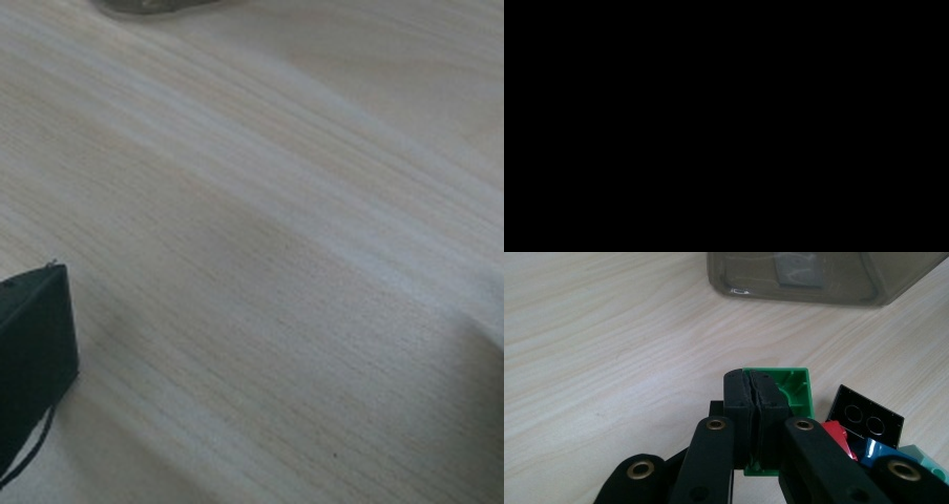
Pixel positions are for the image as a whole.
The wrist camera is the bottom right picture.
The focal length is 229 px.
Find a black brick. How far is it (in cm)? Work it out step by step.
Pixel: (865, 416)
Edge pixels: (832, 407), (897, 441)
Span in pixels = sqrt((897 - 832)^2 + (441 - 407)^2) = 73 px
Physical span: about 4.8 cm
Distance from the camera = focal length * physical span / span in pixels = 229 * 4.8 / 73 = 15.1 cm
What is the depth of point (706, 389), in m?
0.181
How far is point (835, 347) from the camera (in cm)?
21.2
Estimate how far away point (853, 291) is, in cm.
24.5
